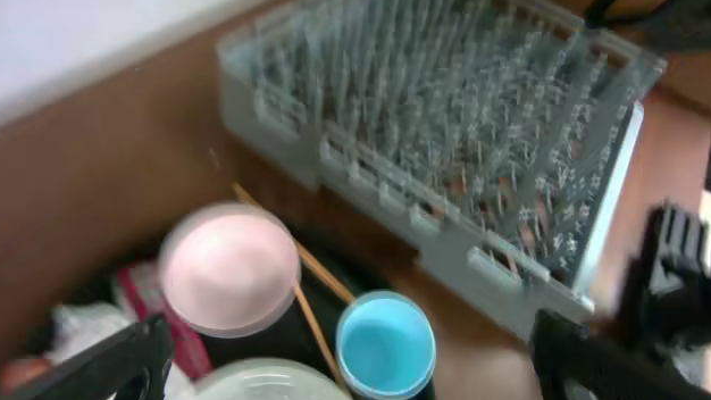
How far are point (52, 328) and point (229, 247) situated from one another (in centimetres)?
16.1

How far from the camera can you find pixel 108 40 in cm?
50.8

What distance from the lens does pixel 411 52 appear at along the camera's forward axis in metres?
0.620

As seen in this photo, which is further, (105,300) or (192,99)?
(192,99)

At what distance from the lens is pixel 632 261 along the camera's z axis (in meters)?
0.485

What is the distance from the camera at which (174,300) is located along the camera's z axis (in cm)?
31.4

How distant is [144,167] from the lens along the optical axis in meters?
0.436

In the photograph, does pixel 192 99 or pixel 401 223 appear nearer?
pixel 401 223

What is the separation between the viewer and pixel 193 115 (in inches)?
19.34

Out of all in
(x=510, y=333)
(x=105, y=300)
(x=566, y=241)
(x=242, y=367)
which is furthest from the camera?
(x=566, y=241)

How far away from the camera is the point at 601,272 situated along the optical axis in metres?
0.467

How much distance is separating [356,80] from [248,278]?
334mm

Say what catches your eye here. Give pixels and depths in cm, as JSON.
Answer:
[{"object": "cup", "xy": [385, 344], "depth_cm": 32.6}]

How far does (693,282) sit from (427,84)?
0.413 metres

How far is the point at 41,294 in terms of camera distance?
1.122 ft

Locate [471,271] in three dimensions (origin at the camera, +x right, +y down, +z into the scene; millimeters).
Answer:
(121, 74, 382)

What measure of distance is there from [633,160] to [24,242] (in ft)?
2.720

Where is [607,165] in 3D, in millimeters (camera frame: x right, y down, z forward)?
(338, -47, 493)
